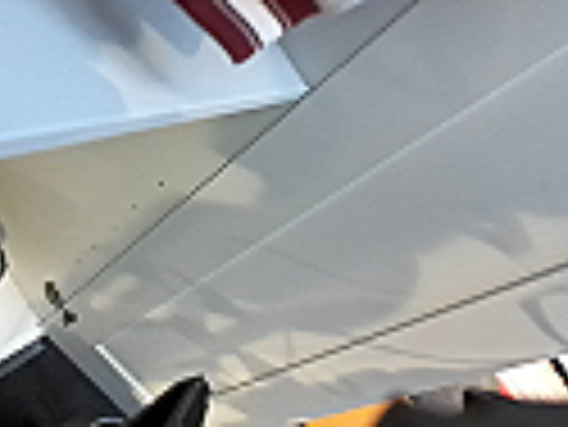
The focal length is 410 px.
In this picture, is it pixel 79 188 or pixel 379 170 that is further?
pixel 79 188

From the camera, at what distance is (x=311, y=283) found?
550 millimetres

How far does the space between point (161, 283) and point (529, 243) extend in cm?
51.6

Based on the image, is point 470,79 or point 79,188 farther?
point 79,188

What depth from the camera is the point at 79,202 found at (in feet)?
2.125

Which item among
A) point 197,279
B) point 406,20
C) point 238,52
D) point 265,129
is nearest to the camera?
point 238,52

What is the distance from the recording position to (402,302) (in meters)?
0.508

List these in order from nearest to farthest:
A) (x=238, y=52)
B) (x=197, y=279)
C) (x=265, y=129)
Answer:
(x=238, y=52) → (x=265, y=129) → (x=197, y=279)

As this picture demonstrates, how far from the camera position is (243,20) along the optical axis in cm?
20.9

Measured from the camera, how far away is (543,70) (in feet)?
1.166

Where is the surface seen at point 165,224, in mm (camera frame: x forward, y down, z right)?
(599, 17, -177)

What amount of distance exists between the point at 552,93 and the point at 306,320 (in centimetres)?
39.1

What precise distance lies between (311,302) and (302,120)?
0.828 ft

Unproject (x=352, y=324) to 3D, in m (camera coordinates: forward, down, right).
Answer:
(0.558, 0.152, 0.092)

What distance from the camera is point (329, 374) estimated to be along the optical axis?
0.606 meters

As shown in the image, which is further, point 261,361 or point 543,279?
point 261,361

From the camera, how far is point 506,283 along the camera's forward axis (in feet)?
1.466

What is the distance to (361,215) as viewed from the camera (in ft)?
1.560

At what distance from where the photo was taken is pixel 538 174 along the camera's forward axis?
0.391 m

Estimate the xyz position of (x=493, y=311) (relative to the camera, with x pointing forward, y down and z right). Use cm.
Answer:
(46.5, 10.9, 23.2)

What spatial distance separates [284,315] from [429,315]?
0.199 meters

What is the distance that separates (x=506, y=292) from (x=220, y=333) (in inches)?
16.53

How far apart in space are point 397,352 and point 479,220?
0.702ft
